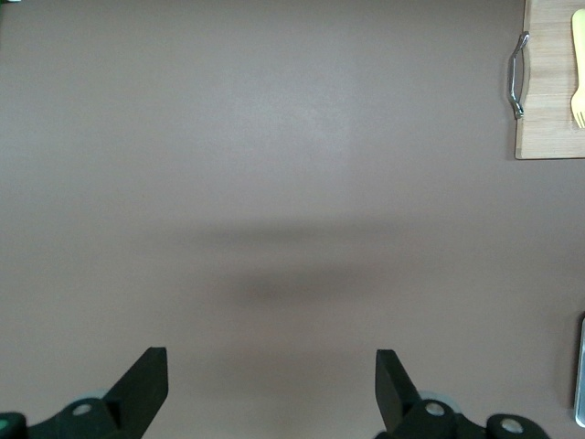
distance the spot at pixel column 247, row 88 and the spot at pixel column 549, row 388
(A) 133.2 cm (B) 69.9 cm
B

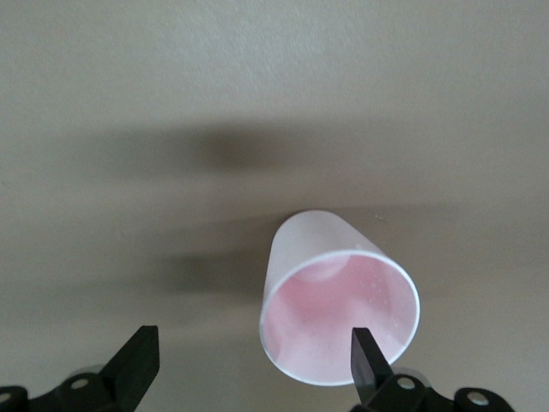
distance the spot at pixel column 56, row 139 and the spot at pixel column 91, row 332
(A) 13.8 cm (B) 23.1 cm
A

